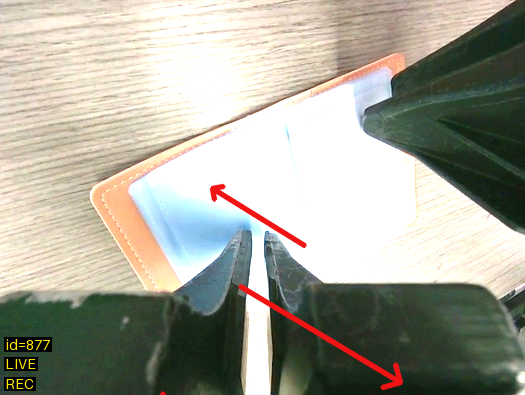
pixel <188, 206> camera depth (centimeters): 13.4
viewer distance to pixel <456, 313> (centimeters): 3.3
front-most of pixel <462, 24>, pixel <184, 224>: pixel <184, 224>
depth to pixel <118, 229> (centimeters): 12.5
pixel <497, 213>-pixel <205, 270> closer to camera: pixel <205, 270>
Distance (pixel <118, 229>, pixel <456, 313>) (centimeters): 11.9
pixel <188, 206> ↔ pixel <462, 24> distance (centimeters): 18.0
